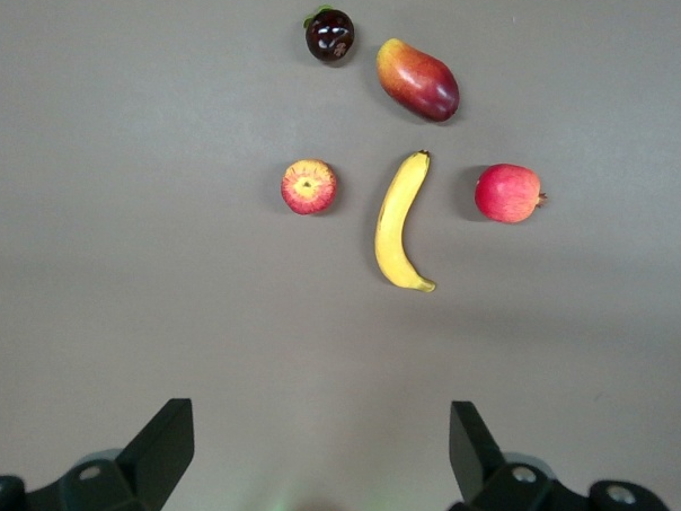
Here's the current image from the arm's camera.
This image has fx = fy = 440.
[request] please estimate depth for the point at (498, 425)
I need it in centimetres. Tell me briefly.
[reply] Maybe 65.2 cm.
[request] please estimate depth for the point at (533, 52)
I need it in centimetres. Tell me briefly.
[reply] Maybe 55.8 cm.
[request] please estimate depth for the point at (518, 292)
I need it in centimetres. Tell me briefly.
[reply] Maybe 61.4 cm.
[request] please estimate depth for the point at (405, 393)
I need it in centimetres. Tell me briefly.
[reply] Maybe 65.6 cm.
